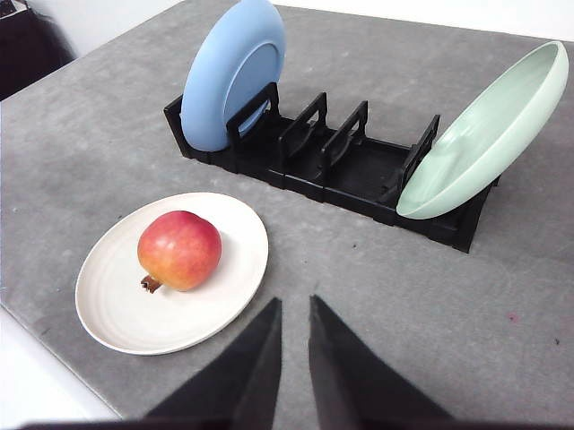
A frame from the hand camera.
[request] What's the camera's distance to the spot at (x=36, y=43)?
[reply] It's roughly 147.8cm from the lens.
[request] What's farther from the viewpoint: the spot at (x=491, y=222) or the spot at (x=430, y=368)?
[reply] That would be the spot at (x=491, y=222).
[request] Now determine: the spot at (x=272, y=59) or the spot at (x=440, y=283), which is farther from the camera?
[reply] It's the spot at (x=272, y=59).
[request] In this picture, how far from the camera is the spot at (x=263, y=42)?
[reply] Looks like 46.3cm.
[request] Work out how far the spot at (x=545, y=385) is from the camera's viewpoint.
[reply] 31.9cm from the camera.
